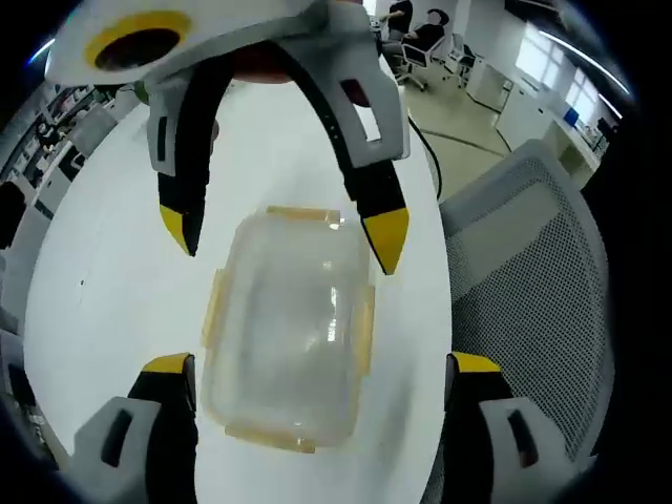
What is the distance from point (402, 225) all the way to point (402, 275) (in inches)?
5.70

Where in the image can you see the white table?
[95, 273]

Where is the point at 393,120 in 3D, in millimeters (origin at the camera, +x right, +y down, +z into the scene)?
(23, -48, 68)

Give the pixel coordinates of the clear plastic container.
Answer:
(289,336)

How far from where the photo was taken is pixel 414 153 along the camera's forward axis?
0.33 meters

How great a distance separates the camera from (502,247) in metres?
0.20

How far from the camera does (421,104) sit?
181.0cm

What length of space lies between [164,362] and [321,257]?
0.19m

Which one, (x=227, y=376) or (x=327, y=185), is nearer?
(x=227, y=376)

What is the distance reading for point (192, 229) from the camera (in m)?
0.11

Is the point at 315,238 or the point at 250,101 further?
the point at 250,101

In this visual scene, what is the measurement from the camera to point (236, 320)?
20.7 cm

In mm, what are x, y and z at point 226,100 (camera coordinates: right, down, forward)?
(-277, -403, 435)

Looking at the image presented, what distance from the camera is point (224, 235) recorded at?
0.25 meters

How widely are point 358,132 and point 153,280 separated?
29.7cm

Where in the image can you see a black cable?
(438, 168)

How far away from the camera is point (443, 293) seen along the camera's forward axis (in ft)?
0.73

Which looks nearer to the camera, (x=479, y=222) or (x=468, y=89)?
(x=479, y=222)

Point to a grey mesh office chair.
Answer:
[525, 263]

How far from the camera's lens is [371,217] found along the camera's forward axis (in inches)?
3.91

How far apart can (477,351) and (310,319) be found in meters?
0.20
